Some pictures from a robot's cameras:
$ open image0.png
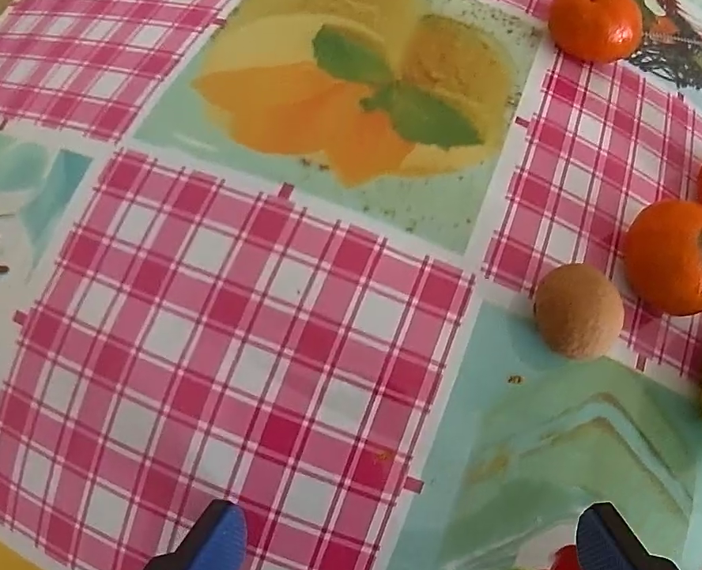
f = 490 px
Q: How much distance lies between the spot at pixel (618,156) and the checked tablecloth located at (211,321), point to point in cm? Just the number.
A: 15.1
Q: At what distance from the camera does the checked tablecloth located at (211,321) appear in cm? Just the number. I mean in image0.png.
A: 13.0
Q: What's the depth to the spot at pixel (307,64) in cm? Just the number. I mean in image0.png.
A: 15.8
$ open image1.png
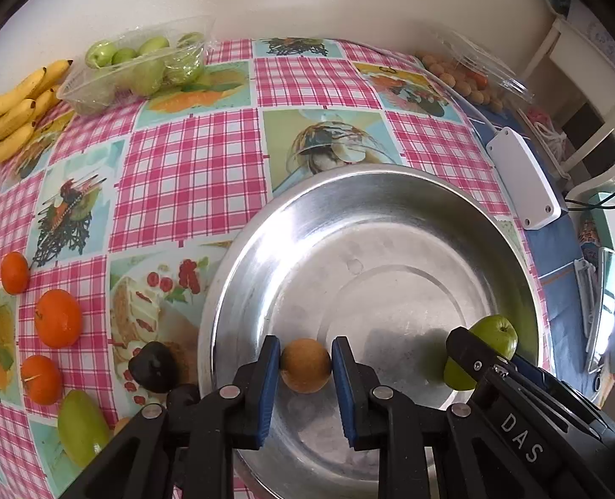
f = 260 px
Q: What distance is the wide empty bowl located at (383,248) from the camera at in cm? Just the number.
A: 17.4
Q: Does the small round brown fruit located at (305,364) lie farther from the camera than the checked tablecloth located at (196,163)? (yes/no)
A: no
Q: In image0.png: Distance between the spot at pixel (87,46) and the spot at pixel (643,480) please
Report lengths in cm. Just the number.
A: 25.8
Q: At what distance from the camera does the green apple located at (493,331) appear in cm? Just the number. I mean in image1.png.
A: 11.8
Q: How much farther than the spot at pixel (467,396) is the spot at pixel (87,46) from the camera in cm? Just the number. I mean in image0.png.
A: 3.1
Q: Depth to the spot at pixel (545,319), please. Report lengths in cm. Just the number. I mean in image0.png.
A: 12.3
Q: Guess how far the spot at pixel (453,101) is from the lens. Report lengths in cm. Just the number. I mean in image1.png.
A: 27.4
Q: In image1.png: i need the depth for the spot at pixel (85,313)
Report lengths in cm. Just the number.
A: 13.0
